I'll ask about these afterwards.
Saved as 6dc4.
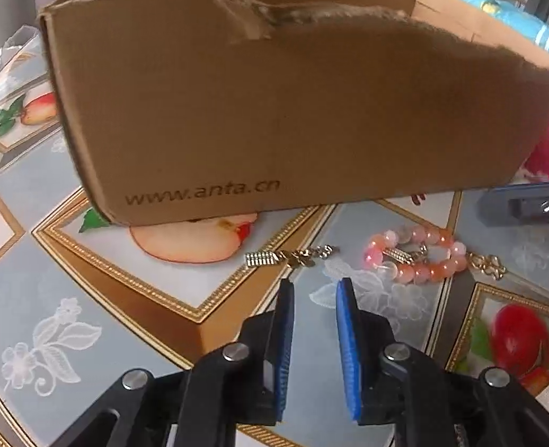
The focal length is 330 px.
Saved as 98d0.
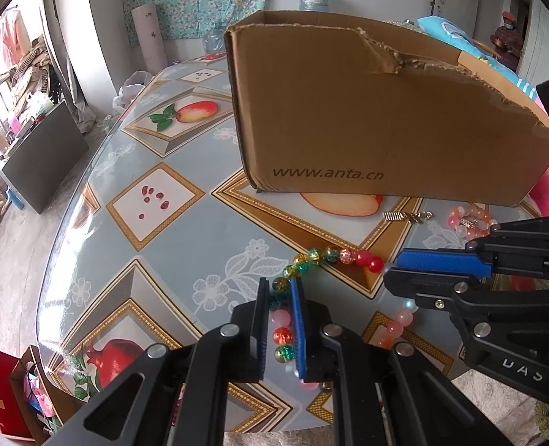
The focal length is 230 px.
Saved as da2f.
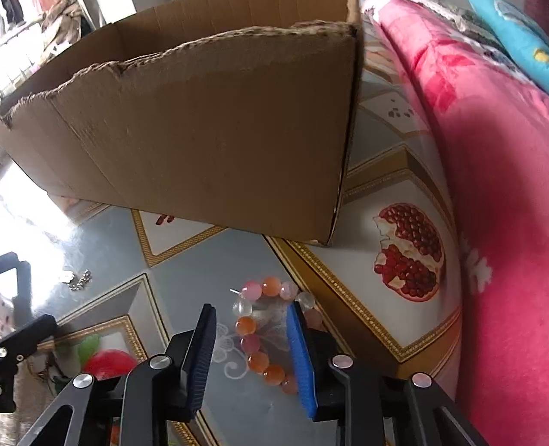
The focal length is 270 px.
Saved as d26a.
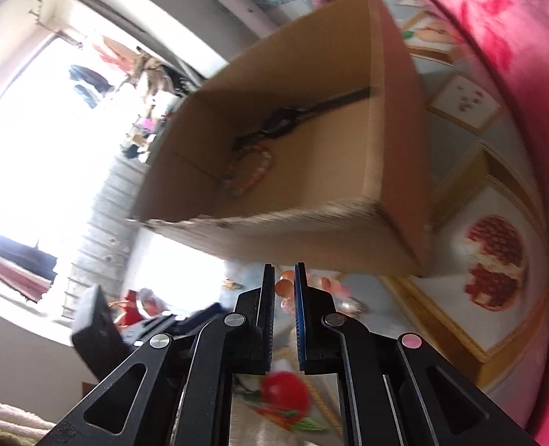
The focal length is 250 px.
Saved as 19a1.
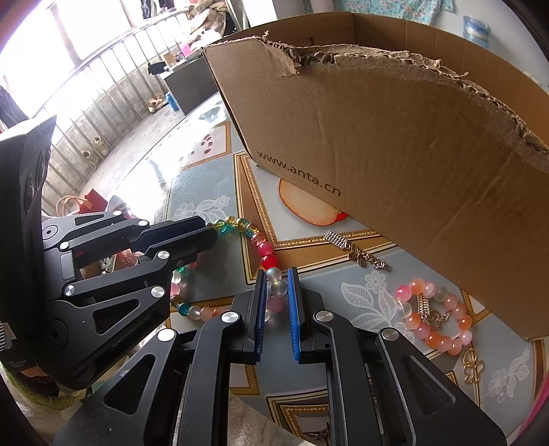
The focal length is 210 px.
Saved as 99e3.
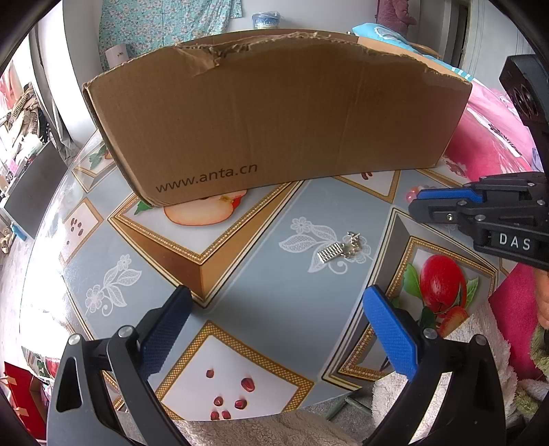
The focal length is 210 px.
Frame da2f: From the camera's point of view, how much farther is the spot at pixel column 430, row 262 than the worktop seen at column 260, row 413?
The spot at pixel column 430, row 262 is 0.034 metres farther back.
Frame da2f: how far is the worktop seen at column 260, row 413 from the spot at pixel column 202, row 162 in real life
Roughly 0.113 metres.
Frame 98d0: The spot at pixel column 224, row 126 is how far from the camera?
It's 0.225 metres away.
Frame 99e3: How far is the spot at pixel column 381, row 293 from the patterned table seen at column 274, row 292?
~0.058 metres
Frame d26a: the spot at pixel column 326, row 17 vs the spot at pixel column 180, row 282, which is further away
The spot at pixel column 180, row 282 is further away.
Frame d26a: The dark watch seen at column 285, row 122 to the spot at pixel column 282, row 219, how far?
About 0.235 metres.
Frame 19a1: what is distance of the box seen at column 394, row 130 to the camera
I'd estimate 0.070 metres.
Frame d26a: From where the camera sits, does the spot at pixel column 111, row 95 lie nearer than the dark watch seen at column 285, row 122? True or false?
False.
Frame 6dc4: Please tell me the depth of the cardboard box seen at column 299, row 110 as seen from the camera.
I'd say 0.126 metres.
